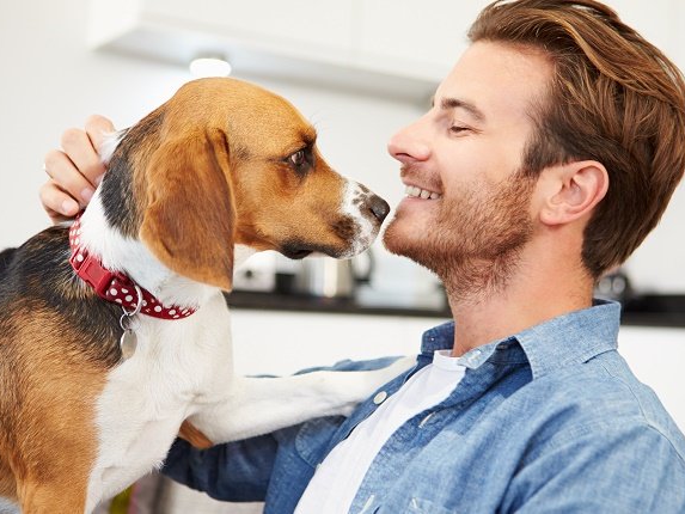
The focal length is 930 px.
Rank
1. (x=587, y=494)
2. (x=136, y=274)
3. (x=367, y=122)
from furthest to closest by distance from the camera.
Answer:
1. (x=367, y=122)
2. (x=136, y=274)
3. (x=587, y=494)

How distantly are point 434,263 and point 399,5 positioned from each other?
283cm

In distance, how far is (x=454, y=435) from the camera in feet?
4.64

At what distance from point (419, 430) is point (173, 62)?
3087mm

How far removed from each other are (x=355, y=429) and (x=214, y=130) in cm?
59

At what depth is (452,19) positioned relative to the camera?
442cm

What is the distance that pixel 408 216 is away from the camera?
1.71 m

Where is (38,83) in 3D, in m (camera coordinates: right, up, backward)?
(-1.26, 0.72, -3.92)

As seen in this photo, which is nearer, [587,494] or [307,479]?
[587,494]

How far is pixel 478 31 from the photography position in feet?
6.08

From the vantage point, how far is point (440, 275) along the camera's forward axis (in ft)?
5.69

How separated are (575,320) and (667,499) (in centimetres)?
40

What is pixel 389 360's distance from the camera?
2.02 meters

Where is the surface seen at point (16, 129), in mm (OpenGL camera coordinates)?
(-1343, 524, -3879)

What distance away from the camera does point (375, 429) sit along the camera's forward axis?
5.29 feet

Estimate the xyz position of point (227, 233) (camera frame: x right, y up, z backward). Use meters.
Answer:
(-0.18, 0.04, -1.49)

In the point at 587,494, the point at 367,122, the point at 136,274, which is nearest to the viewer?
the point at 587,494

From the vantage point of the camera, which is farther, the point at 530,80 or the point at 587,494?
the point at 530,80

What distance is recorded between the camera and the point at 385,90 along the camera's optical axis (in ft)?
15.3

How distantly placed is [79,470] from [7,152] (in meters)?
2.66

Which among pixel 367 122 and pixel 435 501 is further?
pixel 367 122

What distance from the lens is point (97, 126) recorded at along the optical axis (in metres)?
1.81

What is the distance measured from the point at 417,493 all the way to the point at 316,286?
2.89 m
